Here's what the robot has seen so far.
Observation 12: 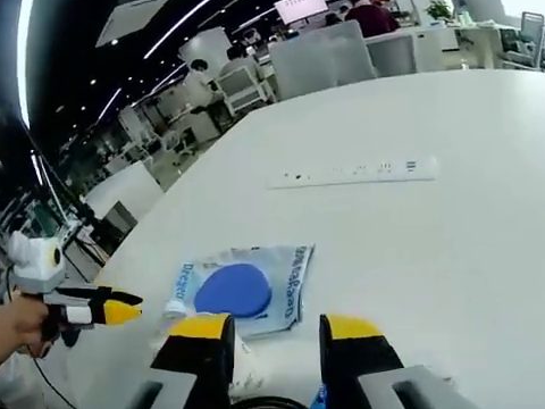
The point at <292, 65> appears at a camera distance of 38.4 inches.
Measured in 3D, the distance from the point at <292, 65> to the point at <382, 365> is 45.4 inches.
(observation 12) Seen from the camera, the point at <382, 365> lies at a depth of 2.4 inches.
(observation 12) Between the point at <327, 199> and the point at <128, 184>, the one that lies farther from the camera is the point at <128, 184>.
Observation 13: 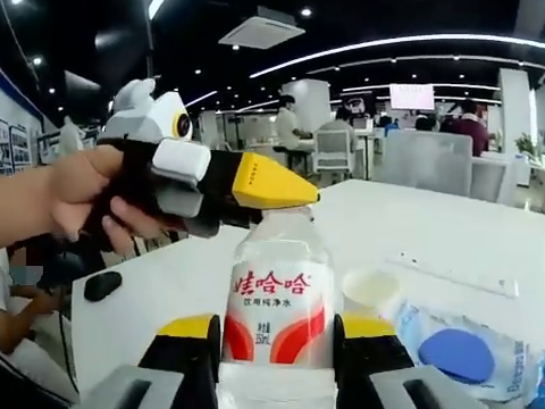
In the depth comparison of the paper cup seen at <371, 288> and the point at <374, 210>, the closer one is the paper cup seen at <371, 288>.
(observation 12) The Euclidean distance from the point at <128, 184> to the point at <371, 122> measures 77.1 inches.
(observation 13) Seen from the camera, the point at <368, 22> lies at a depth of 103.1 inches.
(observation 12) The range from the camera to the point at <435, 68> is 77.0 inches.
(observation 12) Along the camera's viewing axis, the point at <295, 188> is 16.6 inches out.
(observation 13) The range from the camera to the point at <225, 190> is 4.9 inches.
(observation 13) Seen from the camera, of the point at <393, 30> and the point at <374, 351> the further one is the point at <393, 30>.
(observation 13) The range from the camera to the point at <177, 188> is 5.2 inches.
